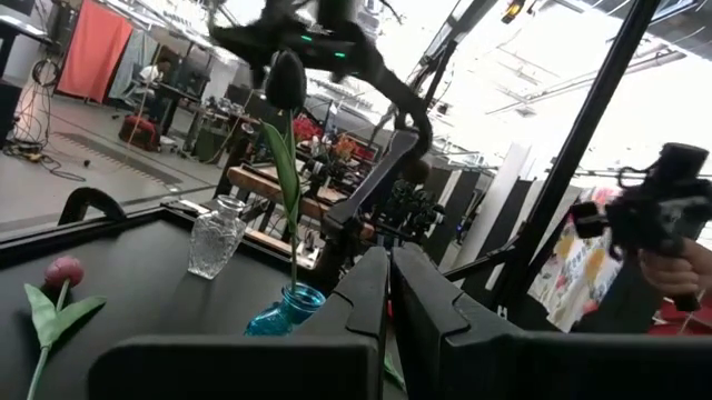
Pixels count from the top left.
**Question:** To keep the dark tulip at pixel (293, 83) from colliding with the stem at pixel (46, 349), which sideways direction in the image should it not be moved, left or right?
1: right
2: left
**Answer:** 2

**Question:** Cutting a strip off one side of this photo to lose the stem at pixel (46, 349) but keep the dark tulip at pixel (293, 83), which side should I cut, right or left?
1: left
2: right
**Answer:** 1

**Question:** On the horizontal interval spanning the centers of the blue vase at pixel (280, 318) and the green leaf at pixel (80, 309), which end, right or left, is the blue vase at pixel (280, 318) at?
1: left
2: right
**Answer:** 2

**Question:** If a plan requires the green leaf at pixel (80, 309) to be left of the gripper in the camera view, is that requirement met?
1: yes
2: no
**Answer:** 1

